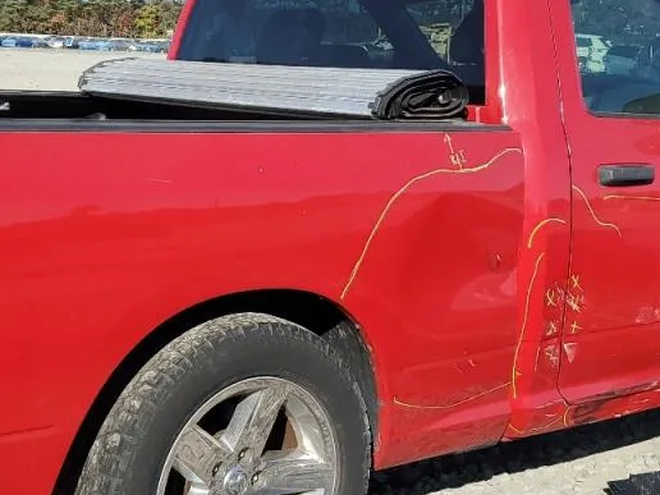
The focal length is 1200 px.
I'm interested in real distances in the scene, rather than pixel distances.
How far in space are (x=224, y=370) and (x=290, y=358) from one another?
0.20m

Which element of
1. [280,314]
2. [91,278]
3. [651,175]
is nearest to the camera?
[91,278]

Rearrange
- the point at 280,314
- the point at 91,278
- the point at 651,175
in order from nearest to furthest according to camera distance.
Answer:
1. the point at 91,278
2. the point at 280,314
3. the point at 651,175

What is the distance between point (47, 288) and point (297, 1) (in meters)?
2.11

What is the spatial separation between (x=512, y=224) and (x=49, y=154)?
1.43 metres

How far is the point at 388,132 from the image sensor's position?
3210 mm

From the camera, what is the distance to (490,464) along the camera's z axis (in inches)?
178

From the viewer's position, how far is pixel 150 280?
8.91 feet

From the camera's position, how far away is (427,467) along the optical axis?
177 inches

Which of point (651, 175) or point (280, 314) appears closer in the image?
point (280, 314)

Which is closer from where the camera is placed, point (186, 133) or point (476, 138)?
point (186, 133)

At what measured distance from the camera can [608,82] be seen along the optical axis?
151 inches

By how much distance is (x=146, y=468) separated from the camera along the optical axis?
2.77 metres

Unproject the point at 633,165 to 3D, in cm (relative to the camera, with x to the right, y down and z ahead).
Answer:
(93, -25, 376)

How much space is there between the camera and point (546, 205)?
11.5 feet

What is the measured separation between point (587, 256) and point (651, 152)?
1.50ft

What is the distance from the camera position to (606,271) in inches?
146

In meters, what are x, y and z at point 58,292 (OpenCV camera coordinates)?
(-0.59, 0.10, 2.56)

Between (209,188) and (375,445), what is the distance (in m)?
0.99

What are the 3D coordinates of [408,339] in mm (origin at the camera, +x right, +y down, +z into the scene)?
(213, 252, 3294)

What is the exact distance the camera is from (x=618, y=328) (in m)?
3.80

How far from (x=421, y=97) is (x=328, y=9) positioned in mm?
869

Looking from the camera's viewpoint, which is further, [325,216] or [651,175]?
[651,175]
